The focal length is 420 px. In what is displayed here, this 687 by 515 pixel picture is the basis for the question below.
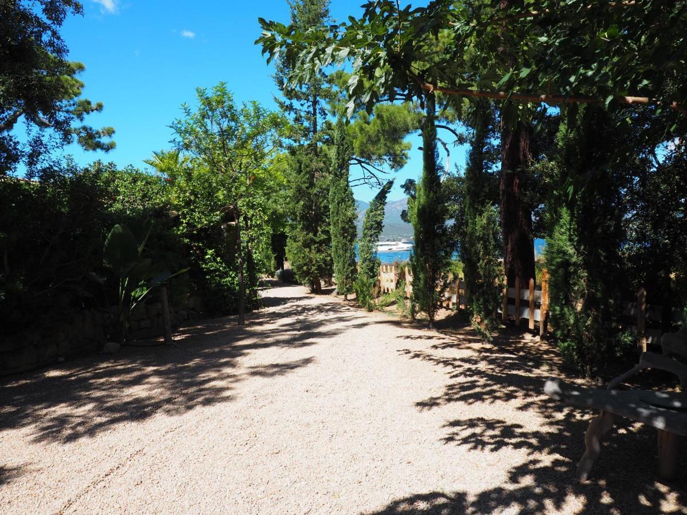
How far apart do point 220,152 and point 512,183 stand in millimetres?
6165

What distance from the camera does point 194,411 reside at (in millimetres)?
4352

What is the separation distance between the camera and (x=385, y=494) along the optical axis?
113 inches

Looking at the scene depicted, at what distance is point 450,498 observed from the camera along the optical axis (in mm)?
2781

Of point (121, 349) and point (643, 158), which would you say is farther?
point (121, 349)

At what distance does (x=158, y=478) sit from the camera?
10.2 feet

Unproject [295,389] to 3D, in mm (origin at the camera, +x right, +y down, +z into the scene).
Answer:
(-565, 1559, 4980)

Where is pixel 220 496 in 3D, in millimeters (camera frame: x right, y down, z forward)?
(-842, 1639, 2891)

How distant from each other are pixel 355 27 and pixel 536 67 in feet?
4.80

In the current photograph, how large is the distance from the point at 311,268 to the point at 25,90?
10938mm

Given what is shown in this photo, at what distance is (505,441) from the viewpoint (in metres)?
3.50

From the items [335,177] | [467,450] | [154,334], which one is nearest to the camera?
[467,450]

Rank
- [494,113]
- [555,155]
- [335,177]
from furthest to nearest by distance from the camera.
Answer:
[335,177] > [494,113] > [555,155]

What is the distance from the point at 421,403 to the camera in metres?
4.42

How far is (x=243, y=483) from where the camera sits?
9.96 ft

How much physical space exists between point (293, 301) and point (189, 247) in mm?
4450

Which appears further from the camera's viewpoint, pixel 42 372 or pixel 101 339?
pixel 101 339

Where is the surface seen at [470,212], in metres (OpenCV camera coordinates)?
(2.18, -0.78, 7.21)

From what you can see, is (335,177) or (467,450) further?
(335,177)

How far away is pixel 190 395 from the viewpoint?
191 inches

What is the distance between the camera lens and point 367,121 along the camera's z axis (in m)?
18.2

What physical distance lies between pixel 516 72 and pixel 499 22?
1.27m

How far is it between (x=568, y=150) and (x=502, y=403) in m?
3.00
